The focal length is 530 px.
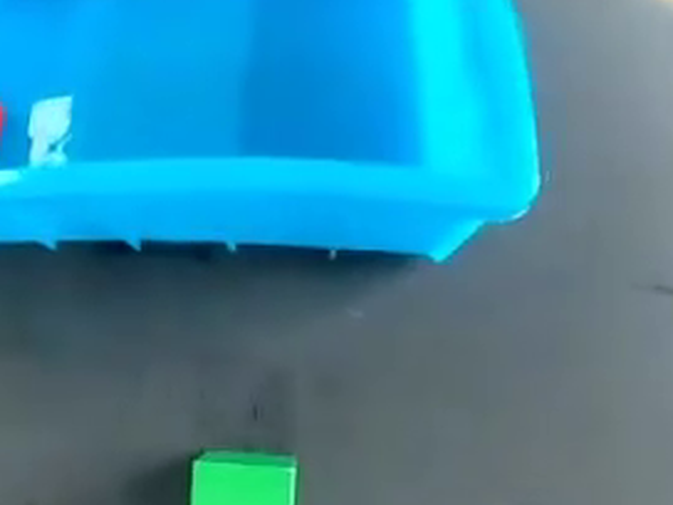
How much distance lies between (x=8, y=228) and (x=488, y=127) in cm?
15.0

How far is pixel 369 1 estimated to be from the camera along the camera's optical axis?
0.215 m

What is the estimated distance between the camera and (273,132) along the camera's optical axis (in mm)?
193

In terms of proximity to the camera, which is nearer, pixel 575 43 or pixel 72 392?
pixel 72 392

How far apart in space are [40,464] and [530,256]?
19.5 centimetres

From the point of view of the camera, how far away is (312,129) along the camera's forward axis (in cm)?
19.3

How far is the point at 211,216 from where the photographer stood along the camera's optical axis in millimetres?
145

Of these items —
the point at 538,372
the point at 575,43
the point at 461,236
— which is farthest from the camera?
the point at 575,43

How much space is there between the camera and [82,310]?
0.564ft

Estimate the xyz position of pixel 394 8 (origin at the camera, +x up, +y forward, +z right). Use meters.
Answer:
(0.109, 0.214, 0.027)

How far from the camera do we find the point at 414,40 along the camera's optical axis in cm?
20.7

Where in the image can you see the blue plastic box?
(167, 214)

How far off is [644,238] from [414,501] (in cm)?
14.2

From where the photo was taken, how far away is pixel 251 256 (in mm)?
179

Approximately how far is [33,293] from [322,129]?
0.123 meters

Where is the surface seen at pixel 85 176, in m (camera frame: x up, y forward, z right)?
(0.020, 0.112, -0.057)

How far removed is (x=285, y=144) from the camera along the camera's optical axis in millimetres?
191

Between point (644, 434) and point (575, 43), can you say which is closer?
point (644, 434)
